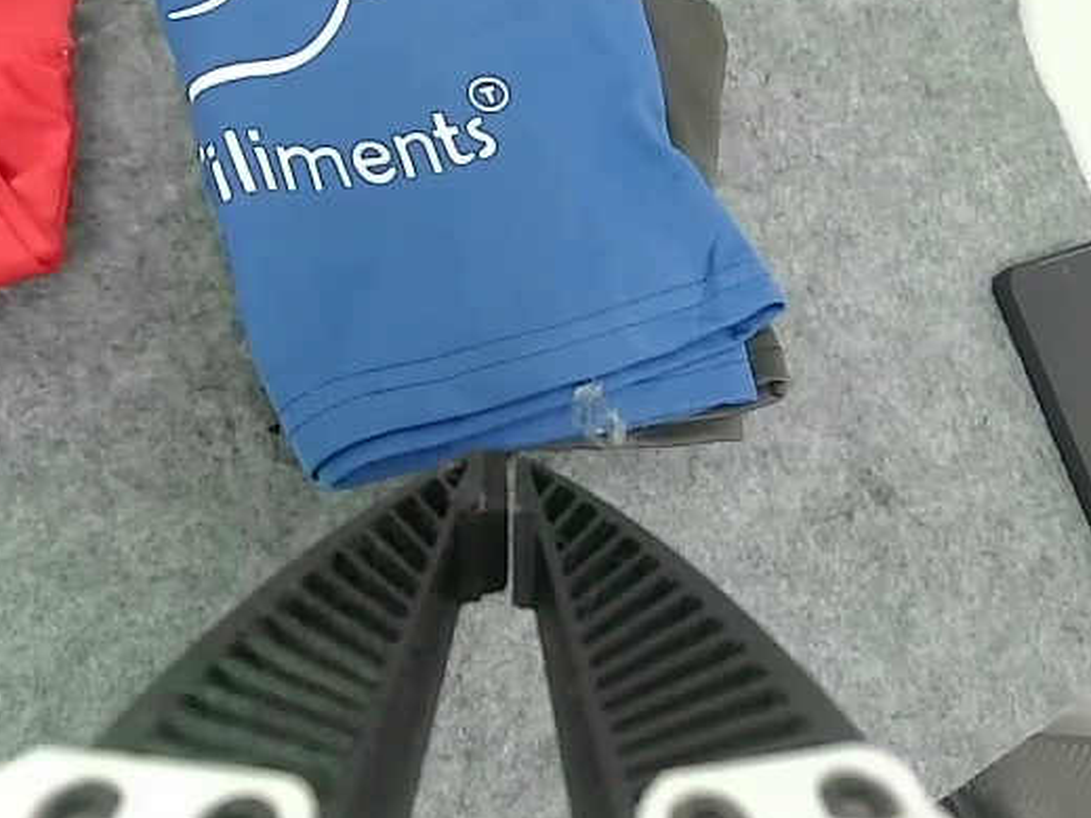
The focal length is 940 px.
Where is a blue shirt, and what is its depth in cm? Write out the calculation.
Pixel: (453, 175)
Edges: (219, 230), (667, 124)
Size in the image = √((667 - 219)² + (230 - 124)²) = 460 px
Real size ≈ 13.9 cm
Depth = focal length · real size / size in the image = 940 · 13.9 / 460 = 28.4 cm
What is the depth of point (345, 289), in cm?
24.5
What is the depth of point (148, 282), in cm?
26.4
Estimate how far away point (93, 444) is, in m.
0.247
